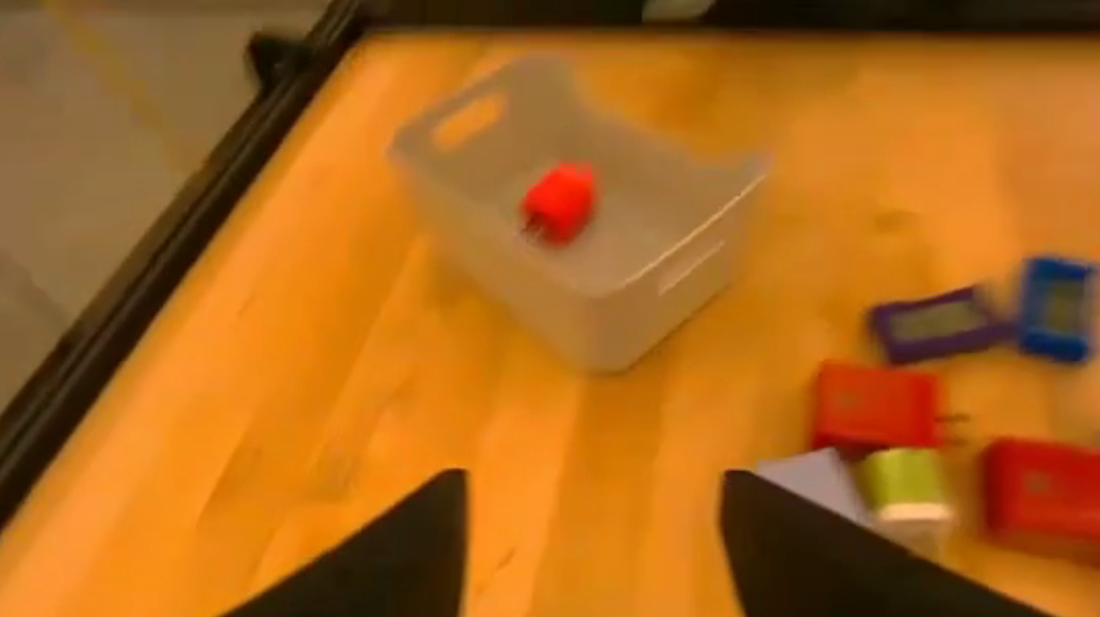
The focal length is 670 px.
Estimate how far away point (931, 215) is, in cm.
43.8
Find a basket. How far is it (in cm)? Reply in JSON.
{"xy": [657, 279], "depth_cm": 33.5}
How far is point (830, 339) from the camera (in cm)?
38.9
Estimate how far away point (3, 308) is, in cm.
206.5
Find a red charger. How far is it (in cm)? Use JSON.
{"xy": [1065, 492], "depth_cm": 29.2}
